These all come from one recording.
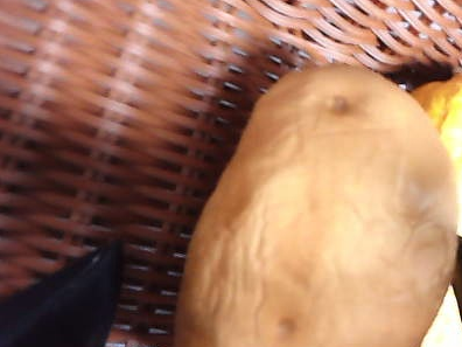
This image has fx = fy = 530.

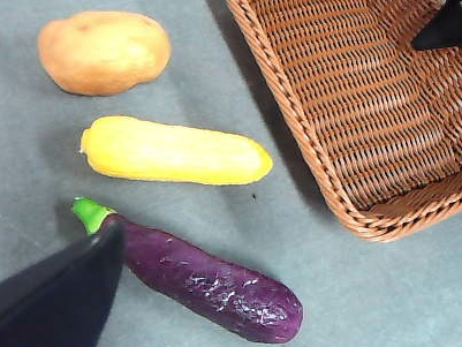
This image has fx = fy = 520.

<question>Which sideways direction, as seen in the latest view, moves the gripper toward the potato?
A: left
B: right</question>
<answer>A</answer>
